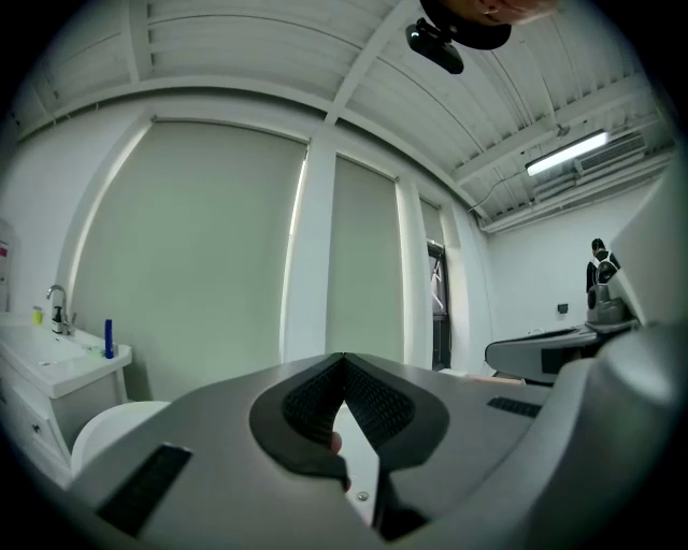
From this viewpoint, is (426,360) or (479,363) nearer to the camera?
(426,360)

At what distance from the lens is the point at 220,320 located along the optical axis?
2.503ft

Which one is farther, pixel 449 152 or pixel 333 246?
pixel 449 152

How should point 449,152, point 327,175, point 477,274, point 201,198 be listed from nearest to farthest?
point 201,198
point 327,175
point 449,152
point 477,274

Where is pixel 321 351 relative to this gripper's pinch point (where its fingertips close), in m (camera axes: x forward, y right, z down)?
(0.720, -0.118, 0.363)

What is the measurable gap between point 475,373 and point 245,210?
281.8 centimetres

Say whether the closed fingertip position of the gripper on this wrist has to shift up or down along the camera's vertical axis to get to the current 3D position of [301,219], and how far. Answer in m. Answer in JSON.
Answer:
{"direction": "up", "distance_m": 0.386}

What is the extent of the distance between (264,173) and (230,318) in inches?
40.04

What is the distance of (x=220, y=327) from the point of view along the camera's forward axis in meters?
0.757

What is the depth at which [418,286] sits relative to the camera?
4.174 ft

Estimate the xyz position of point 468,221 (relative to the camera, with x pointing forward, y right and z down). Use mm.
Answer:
(2003, 1866, -792)

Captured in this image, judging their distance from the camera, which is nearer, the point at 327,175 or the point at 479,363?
the point at 327,175

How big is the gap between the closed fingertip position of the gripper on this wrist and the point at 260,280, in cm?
93.2

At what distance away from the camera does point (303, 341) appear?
0.803 m

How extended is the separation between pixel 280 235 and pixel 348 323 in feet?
2.466

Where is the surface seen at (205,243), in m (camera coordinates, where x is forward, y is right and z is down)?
(0.787, -0.803, -0.188)

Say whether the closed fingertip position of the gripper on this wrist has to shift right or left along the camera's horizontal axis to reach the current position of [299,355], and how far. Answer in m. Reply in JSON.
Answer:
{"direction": "left", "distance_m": 0.229}

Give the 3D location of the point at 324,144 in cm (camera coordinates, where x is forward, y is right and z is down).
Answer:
(113.3, -15.0, -108.5)

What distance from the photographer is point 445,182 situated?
5.460 feet

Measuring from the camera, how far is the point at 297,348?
78.0 centimetres

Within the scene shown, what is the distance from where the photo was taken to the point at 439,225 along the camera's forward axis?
1.923 meters

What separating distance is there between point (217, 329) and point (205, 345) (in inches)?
4.59

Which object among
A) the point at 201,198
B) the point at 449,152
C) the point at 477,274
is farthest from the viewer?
the point at 477,274

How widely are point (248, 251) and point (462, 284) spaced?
2.116 metres

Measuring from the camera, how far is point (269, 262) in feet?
3.098

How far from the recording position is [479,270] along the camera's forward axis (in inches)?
74.18

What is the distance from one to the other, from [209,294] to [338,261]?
83.9 cm
